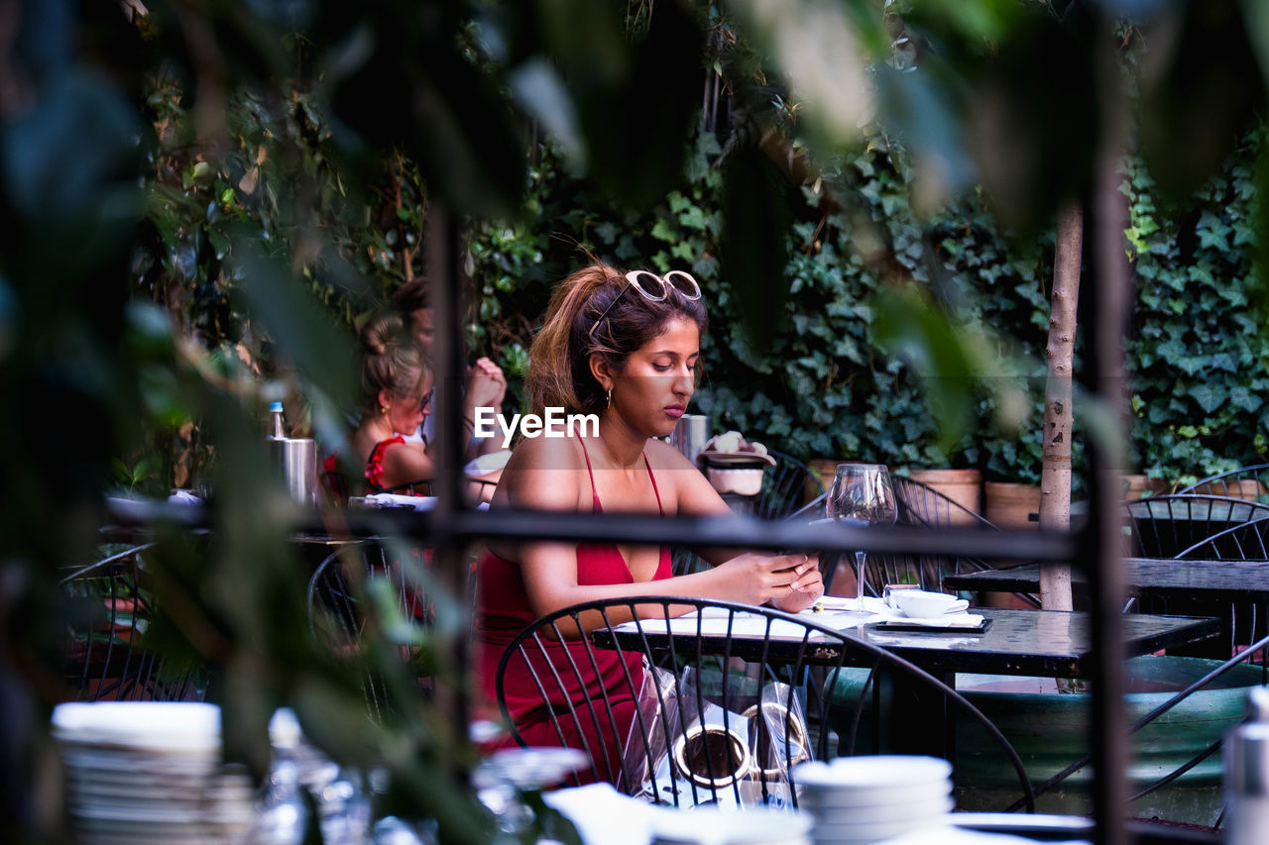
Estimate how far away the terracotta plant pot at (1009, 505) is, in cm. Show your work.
Edges: (985, 504), (1039, 504)
Real size: about 24.0 cm
Size in pixels = 1039 - 985 = 54 px
Focal length: about 2480 px
Depth = focal length * real size / size in pixels = 2480 * 24.0 / 54 = 1102.2 cm
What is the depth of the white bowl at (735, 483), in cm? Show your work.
Edges: (708, 480), (762, 480)
Real size: about 17.1 cm
Size in pixels = 762 - 708 = 54 px
Depth = focal length * real size / size in pixels = 2480 * 17.1 / 54 = 785.3 cm
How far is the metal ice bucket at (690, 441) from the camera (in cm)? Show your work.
Edges: (706, 416), (685, 457)
Real size: about 15.2 cm
Size in pixels = sqrt((706 - 685)^2 + (457 - 416)^2) = 46 px
Depth = focal length * real size / size in pixels = 2480 * 15.2 / 46 = 819.5 cm
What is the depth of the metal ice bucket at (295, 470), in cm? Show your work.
Edges: (299, 438), (299, 503)
Real size: about 17.2 cm
Size in pixels = 503 - 438 = 65 px
Depth = focal length * real size / size in pixels = 2480 * 17.2 / 65 = 656.2 cm
